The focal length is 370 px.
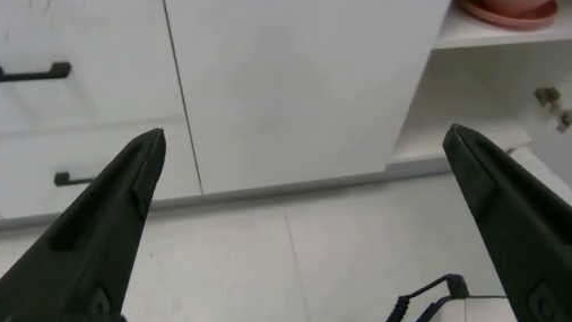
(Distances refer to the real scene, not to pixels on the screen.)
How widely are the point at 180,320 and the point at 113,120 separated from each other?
0.382 m

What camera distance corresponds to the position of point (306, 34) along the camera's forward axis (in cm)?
52.2

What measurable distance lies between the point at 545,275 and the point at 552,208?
18 millimetres

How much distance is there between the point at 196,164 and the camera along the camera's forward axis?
26.36 inches

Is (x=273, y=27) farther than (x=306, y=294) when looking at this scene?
No

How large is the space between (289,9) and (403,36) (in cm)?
18.5

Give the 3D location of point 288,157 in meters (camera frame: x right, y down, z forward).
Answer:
(0.006, -0.006, 0.703)

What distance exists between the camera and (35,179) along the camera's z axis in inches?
24.92

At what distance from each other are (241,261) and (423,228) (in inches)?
16.18

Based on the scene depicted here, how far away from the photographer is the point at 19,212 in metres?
0.690

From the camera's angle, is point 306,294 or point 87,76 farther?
point 306,294

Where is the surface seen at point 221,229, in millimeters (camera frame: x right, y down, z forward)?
(-140, 150, 809)

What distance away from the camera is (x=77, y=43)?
18.57 inches

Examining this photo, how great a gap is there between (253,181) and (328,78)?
0.258 meters

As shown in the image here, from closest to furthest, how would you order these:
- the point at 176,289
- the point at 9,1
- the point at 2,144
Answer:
the point at 9,1 → the point at 2,144 → the point at 176,289

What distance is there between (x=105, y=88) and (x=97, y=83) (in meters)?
0.013

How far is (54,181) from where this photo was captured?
0.625 metres

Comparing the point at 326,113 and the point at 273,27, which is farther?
the point at 326,113

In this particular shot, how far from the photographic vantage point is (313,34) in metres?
0.524

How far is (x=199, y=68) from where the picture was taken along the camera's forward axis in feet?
1.729

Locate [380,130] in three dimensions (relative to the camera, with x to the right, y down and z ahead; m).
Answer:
(0.180, -0.057, 0.710)

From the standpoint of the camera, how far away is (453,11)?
66.3 cm

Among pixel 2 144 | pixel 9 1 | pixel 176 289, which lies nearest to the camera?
pixel 9 1
